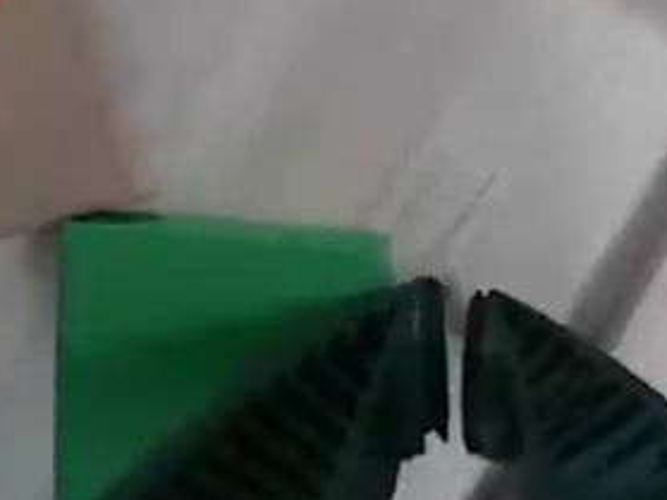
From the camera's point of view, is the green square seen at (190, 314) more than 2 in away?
Yes.
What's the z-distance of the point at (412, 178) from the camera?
12.3 cm.
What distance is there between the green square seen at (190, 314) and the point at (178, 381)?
0.8 cm.
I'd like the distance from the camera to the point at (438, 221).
12.4 cm.
